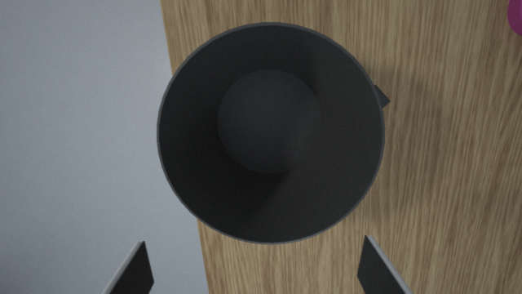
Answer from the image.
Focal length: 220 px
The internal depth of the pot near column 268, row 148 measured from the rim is 15.6 cm.
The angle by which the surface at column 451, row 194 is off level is 0°.
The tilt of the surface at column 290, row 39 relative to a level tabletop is 87°.
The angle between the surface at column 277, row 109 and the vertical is 90°.
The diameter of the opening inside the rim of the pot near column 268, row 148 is 23.1 cm.
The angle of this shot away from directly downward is 15°.
